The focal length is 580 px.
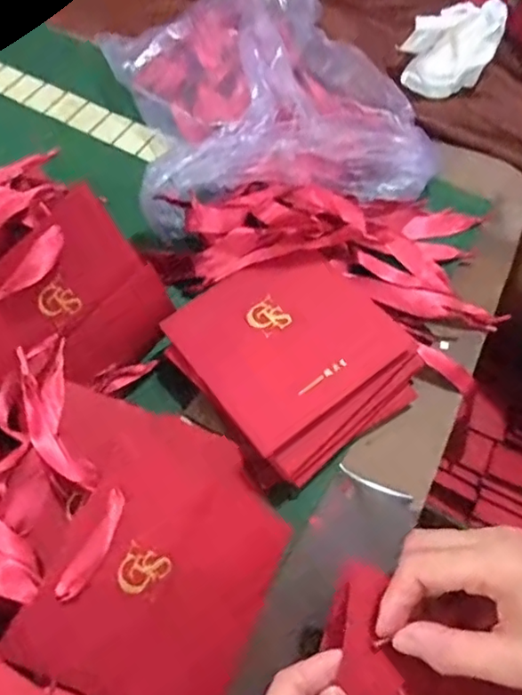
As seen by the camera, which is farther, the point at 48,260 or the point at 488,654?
the point at 48,260

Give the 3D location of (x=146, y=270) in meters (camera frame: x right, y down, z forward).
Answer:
(-0.088, -0.059, 0.441)

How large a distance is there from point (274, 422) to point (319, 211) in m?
0.191

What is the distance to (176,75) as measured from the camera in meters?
0.593

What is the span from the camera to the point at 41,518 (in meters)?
0.349

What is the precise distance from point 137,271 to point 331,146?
19.2 cm

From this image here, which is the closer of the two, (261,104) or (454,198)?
(261,104)

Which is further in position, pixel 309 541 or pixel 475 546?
pixel 309 541

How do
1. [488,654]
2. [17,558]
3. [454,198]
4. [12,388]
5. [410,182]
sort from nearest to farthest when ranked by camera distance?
[488,654] < [17,558] < [12,388] < [410,182] < [454,198]

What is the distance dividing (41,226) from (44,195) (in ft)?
0.072

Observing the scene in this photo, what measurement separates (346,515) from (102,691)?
19.1cm

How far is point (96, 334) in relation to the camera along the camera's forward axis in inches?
16.83

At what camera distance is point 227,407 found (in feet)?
1.363

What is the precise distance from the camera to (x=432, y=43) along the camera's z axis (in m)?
0.635

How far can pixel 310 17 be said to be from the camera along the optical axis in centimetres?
60.3

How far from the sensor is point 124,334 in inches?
17.35

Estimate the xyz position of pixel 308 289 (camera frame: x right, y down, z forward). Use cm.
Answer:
(3.7, -4.6, 46.0)

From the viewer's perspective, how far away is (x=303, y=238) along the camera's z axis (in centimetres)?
48.5

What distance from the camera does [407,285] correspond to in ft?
1.611

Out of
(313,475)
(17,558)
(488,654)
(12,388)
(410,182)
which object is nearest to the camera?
(488,654)

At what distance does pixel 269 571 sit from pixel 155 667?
0.092m

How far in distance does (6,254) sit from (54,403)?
0.107m

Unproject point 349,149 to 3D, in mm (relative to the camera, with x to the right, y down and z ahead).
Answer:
(73, -164, 483)
